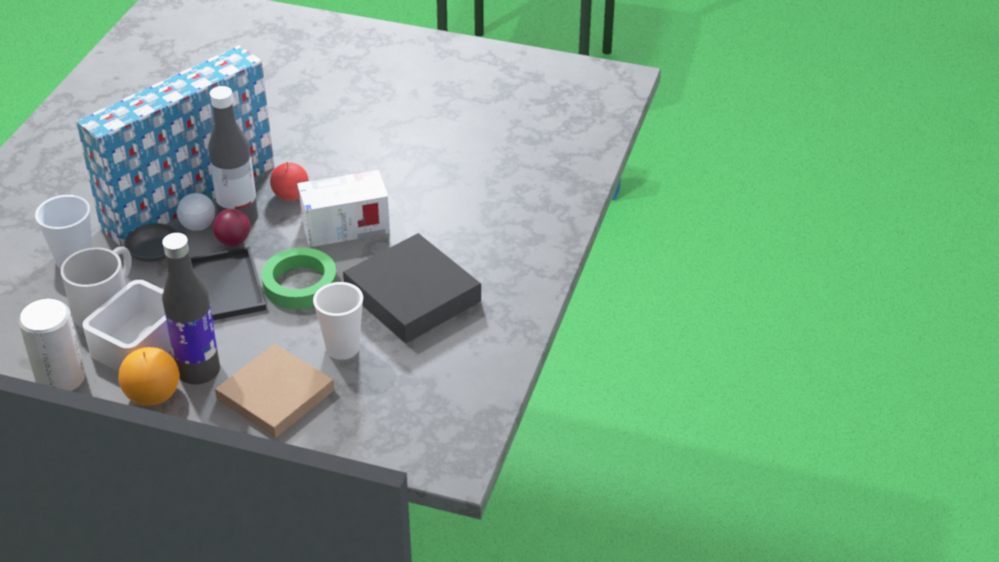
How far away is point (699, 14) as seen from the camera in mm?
4485

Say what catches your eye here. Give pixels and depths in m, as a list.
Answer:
- ball (231, 227): 2.227 m
- can (51, 344): 1.968 m

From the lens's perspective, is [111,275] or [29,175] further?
[29,175]

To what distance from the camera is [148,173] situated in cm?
222.8

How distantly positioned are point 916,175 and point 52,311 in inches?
101.21

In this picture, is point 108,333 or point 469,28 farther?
point 469,28

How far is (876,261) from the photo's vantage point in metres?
3.65

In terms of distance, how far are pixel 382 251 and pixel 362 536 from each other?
29.26 inches

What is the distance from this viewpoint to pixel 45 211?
2.20 meters

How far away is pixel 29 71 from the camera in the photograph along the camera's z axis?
13.928 feet

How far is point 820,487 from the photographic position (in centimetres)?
311.6

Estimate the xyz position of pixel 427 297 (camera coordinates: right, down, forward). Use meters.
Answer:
(-0.102, 0.024, 2.128)

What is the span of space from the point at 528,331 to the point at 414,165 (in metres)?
0.42

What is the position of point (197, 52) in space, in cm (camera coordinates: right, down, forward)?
(-53.5, -40.3, 265.8)

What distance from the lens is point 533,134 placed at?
2480mm

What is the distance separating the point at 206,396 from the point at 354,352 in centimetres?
21.0

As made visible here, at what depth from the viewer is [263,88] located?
2.31 metres

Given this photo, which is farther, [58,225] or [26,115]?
[26,115]
